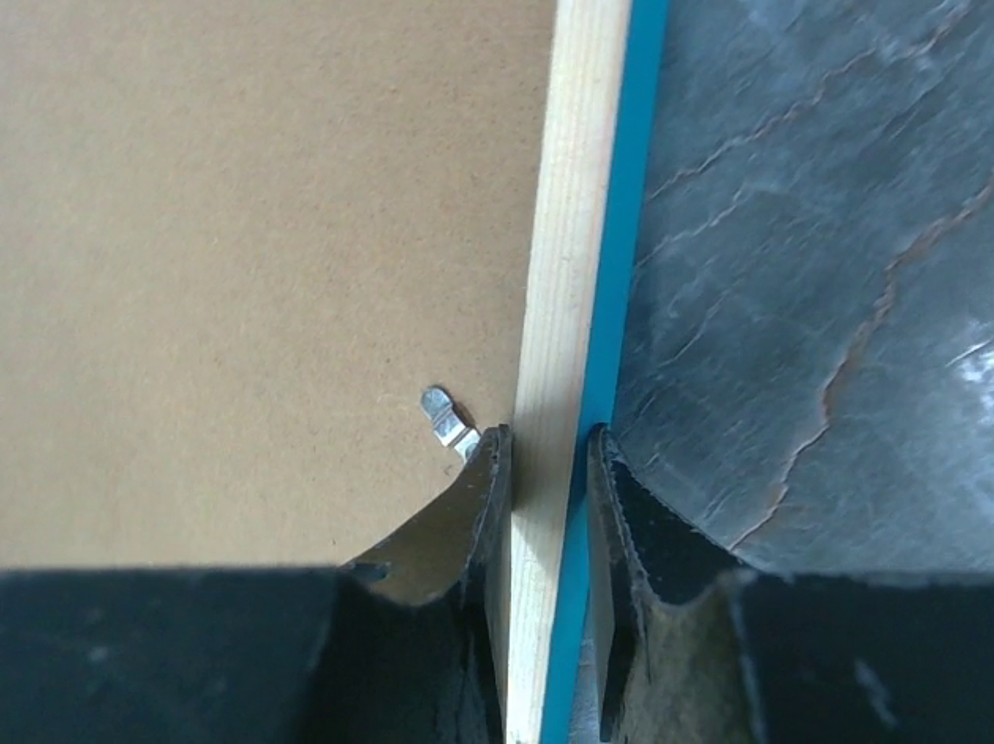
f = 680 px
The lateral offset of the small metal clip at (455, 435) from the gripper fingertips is 25 mm left.
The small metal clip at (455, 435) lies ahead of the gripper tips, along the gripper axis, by 12 mm.
